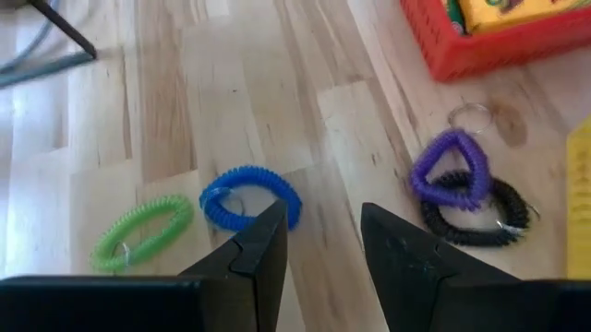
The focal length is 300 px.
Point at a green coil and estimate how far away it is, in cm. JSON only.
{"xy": [107, 263], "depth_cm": 18.0}
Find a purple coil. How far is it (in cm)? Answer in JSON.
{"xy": [454, 138], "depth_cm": 17.8}
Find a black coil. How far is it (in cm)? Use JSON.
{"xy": [456, 179], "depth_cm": 17.1}
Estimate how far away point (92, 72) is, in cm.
23.0
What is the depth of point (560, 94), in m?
0.187
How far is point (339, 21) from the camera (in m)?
0.221
